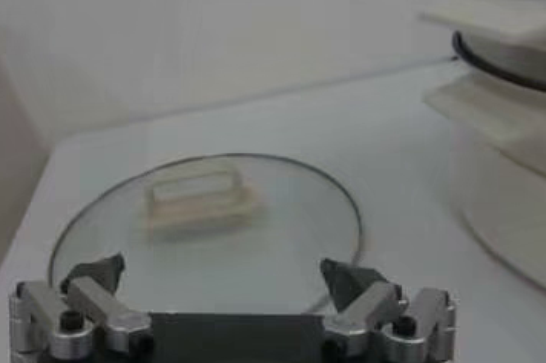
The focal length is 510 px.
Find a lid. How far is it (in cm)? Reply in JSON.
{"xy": [224, 224], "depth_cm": 47.0}
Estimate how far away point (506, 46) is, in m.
0.298
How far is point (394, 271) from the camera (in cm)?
38.4
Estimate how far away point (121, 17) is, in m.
0.668
